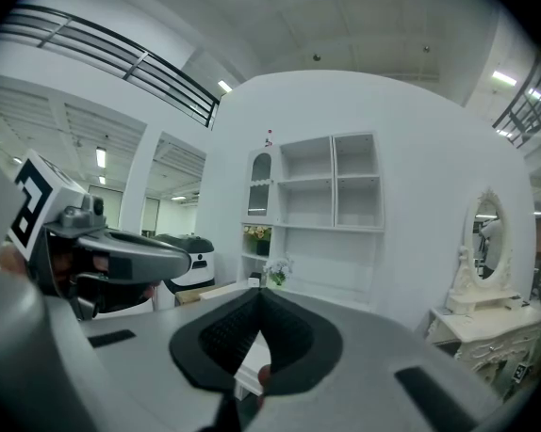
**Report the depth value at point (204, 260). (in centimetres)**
121.5 cm

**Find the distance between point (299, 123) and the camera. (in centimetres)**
125.1 cm

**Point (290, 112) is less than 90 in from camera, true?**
Yes

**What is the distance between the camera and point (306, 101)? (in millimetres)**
1243 mm

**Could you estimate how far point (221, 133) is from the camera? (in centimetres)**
191.7 cm

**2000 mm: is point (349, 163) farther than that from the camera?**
No

